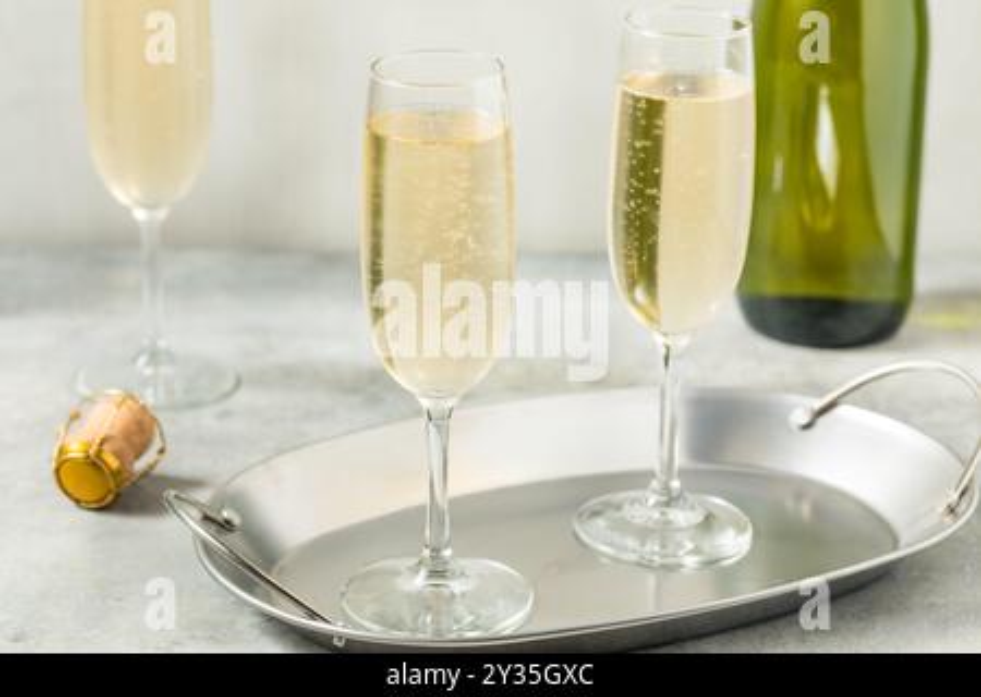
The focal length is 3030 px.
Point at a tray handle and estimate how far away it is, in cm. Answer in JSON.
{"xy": [212, 539], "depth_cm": 108.7}
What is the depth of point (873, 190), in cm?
135.5
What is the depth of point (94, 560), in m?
1.13
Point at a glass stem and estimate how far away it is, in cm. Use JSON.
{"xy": [437, 488], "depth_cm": 109.3}
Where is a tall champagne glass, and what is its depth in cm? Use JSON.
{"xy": [439, 312], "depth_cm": 103.3}
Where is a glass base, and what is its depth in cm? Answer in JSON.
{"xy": [439, 600], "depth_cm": 109.3}
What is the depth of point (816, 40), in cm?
132.9
